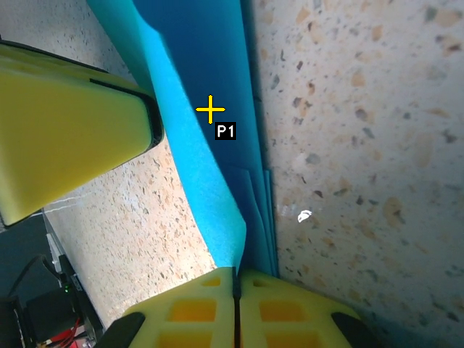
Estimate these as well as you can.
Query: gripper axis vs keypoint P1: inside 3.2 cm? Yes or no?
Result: no
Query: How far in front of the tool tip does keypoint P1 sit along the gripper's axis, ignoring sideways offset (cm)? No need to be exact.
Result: 1 cm
